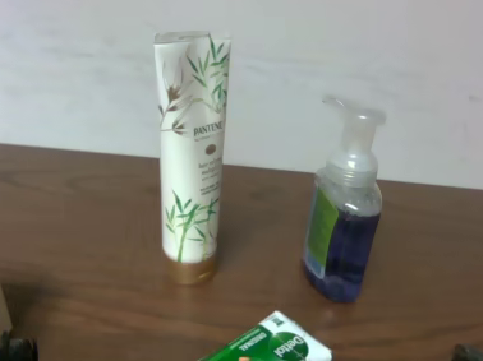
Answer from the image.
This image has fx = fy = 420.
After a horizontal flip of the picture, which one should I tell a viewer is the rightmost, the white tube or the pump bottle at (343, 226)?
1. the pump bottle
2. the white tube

2

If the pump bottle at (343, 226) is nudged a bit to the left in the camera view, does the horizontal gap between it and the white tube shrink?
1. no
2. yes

2

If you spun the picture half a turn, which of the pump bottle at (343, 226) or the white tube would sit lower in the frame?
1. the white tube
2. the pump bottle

1

